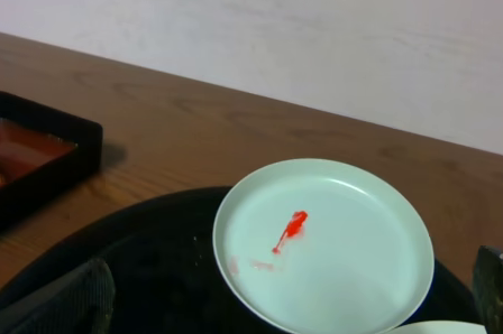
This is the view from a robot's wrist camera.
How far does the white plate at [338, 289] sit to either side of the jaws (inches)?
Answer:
right by 1.7 inches
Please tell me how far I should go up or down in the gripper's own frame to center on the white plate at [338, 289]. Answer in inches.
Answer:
down by 5.9 inches
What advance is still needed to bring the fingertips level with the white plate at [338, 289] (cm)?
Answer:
around 14.5 centimeters
